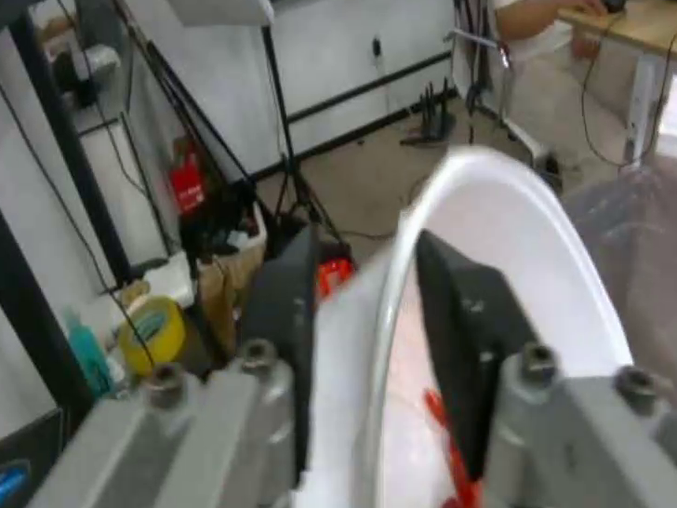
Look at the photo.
Distance between the surface at <656, 25> and the surface at <674, 132> please
(in feet) Leave out the unit.
=> 3.8
Distance between the surface at <657, 75> and the surface at <135, 6> please
(in feet) Leave out the unit.
=> 8.0
Distance between the surface at <96, 382> and the surface at <59, 54> please
(in feet) Leave out the unit.
=> 4.6
distance camera the surface at <59, 54>
(in feet) Leave out the unit.
=> 5.9
Is the surface at <674, 132> less than 0.7 feet away from where the picture was taken? Answer yes or no.
=> No.
